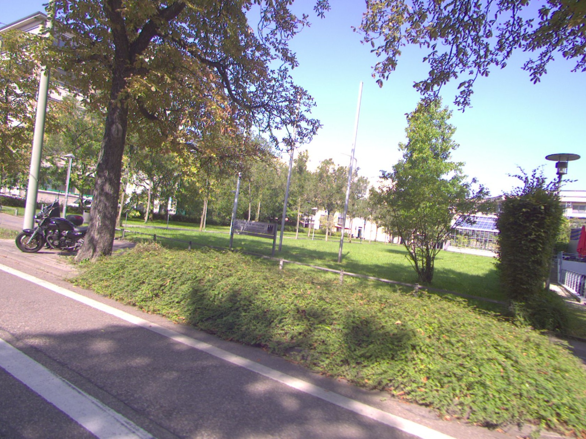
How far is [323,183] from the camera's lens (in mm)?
39582

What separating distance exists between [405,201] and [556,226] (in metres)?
4.60

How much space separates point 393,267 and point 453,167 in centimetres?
1060

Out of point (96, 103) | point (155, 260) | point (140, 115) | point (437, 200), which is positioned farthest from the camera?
point (140, 115)

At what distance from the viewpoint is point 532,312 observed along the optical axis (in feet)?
24.7

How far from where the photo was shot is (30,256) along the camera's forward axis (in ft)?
30.9

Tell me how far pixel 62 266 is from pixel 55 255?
2078 millimetres

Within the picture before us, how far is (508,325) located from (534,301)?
1600mm

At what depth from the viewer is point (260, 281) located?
578 cm

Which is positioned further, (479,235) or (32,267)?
(479,235)

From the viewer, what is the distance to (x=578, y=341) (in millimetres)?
6735

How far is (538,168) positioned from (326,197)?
30.8 m

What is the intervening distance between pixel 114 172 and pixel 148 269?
361 cm

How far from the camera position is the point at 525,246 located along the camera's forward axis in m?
7.93

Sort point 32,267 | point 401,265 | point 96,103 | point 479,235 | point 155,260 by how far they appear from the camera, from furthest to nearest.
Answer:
point 479,235 → point 401,265 → point 96,103 → point 32,267 → point 155,260

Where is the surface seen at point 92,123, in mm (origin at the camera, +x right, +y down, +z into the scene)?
(-13872, -6372, 26117)

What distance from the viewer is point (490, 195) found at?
11230 mm

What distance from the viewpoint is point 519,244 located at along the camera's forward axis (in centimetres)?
802

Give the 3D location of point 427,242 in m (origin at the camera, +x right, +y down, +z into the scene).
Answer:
(4.49, 0.75, 11.80)

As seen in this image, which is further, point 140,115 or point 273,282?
point 140,115

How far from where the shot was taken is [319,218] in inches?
2874

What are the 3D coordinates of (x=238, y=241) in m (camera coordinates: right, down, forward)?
(-3.25, 1.31, 22.10)

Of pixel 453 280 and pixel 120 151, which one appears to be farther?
pixel 453 280
